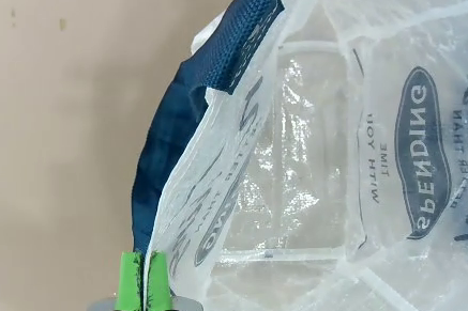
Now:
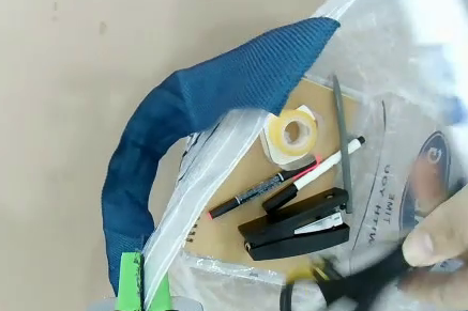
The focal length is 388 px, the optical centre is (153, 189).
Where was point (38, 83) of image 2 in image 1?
[11, 92]
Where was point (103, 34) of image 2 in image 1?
[64, 30]
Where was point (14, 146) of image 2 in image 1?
[0, 158]
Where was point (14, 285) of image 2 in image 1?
[26, 293]
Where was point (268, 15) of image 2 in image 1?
out of view
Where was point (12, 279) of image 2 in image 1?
[23, 287]
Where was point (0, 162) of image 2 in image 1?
out of view
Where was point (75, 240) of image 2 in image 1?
[76, 239]
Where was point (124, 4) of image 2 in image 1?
out of view
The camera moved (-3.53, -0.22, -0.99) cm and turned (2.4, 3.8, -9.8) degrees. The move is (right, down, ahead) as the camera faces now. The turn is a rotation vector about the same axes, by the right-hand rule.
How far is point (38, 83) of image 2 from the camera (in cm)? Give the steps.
Match in image 1: (11, 92)
Lens distortion: too large to triangulate
Estimated depth ≈ 39.0 cm
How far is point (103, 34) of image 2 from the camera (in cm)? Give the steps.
Match in image 1: (64, 30)
Lens distortion: too large to triangulate
Estimated depth ≈ 38.3 cm
